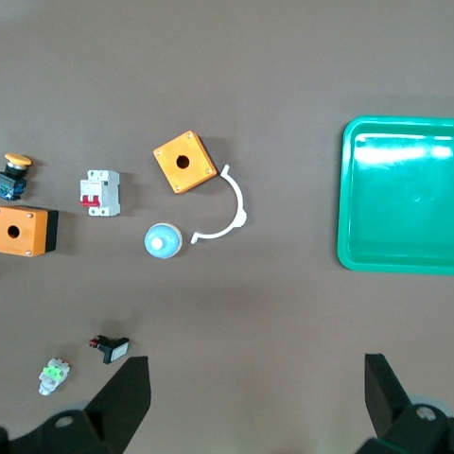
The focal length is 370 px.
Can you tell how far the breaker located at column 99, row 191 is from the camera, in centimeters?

60.1 centimeters

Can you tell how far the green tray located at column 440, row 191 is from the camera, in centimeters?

64.0 centimeters

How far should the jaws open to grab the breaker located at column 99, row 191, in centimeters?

6.2 centimeters

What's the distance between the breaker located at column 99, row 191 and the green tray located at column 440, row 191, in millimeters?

580 millimeters

